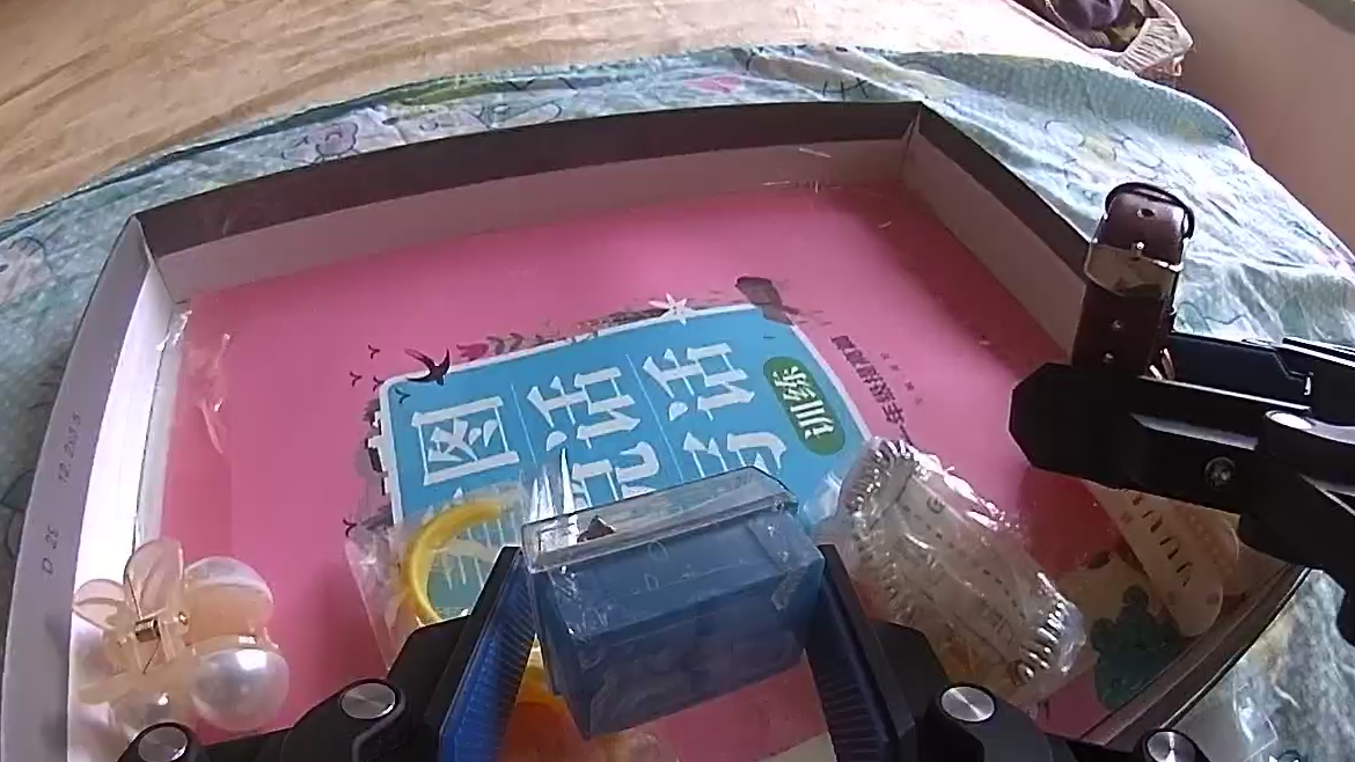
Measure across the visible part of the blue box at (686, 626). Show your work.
True size ~ 3.4 cm
Opposite edges: (652, 493), (706, 699)
Apparent size = sqrt((706 - 652)**2 + (699 - 493)**2) = 213 px
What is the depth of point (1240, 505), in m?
0.078
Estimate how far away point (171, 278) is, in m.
0.195
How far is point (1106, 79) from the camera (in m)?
0.374
